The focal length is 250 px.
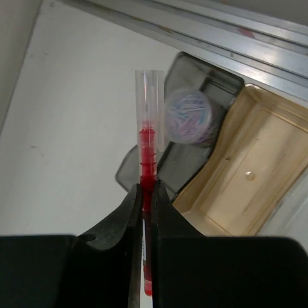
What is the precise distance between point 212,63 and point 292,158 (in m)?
0.145

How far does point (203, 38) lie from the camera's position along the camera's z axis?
0.329 metres

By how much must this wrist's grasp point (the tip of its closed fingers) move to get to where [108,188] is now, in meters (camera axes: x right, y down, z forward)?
(-0.067, 0.032, 0.237)

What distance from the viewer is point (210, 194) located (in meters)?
0.299

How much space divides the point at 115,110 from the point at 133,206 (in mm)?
294

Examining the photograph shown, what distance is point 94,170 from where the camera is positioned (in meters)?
0.401

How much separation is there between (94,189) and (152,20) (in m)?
0.269

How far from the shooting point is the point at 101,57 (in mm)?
397

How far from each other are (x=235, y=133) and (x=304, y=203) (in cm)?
9.8

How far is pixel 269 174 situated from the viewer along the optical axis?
0.265 meters

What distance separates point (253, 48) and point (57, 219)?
40.5 cm

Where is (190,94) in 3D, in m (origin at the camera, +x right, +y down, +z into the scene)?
(0.038, -0.061, 0.259)

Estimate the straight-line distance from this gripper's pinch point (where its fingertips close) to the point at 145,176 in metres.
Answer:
0.013

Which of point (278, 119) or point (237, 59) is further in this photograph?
point (237, 59)

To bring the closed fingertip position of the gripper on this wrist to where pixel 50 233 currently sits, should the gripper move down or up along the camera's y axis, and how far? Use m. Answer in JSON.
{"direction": "down", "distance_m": 0.123}

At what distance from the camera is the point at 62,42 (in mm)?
450

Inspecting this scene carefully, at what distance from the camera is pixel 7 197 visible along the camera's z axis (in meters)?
0.535

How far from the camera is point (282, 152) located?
0.259 metres

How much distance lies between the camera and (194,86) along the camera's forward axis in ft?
0.976

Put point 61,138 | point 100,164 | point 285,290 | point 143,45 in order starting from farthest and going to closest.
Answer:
1. point 61,138
2. point 100,164
3. point 143,45
4. point 285,290

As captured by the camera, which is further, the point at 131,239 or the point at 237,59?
the point at 237,59

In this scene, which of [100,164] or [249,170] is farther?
[100,164]

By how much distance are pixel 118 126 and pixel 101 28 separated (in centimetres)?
16.1

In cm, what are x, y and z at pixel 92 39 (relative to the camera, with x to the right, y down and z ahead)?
(-9.8, -18.4, 40.9)

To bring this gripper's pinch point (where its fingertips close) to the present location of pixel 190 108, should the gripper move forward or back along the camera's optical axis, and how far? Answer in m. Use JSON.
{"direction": "forward", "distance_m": 0.112}

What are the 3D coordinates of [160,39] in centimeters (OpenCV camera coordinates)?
(0.9, -16.4, 36.5)

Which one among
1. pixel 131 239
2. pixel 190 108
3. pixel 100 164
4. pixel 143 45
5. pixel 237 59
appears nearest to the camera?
pixel 131 239
